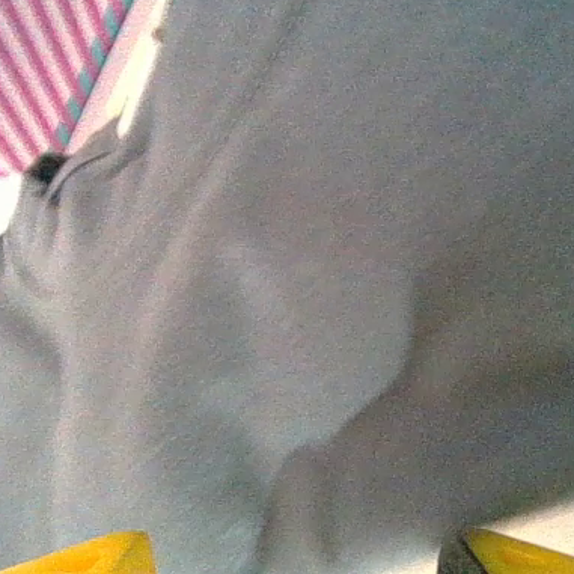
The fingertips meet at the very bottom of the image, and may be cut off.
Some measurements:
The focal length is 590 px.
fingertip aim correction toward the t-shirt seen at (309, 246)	0.4 cm to the right, then 2.8 cm up
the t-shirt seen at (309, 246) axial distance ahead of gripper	7.5 cm
